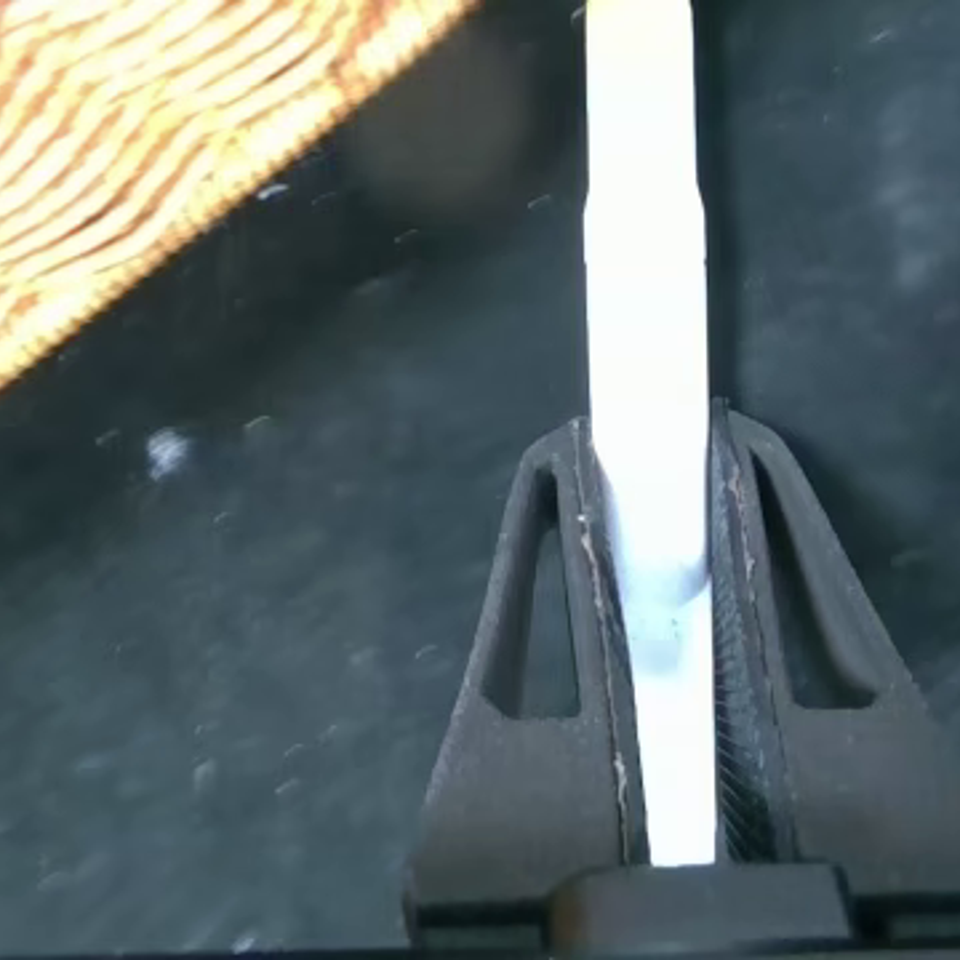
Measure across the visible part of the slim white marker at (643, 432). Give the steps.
True span ≈ 1.4 cm
Opposite edges: (589, 434), (707, 431)
Span in the image = sqrt((707 - 589)^2 + (434 - 431)^2) = 118 px
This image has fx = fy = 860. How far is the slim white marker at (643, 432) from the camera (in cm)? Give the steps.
Distance from the camera = focal length * true span / span in the image = 860 * 1.4 / 118 = 10.2 cm
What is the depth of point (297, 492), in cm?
12.9
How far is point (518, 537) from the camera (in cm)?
9.7
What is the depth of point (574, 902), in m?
0.063
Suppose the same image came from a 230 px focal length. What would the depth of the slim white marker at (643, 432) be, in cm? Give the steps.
Distance from the camera = focal length * true span / span in the image = 230 * 1.4 / 118 = 2.7 cm
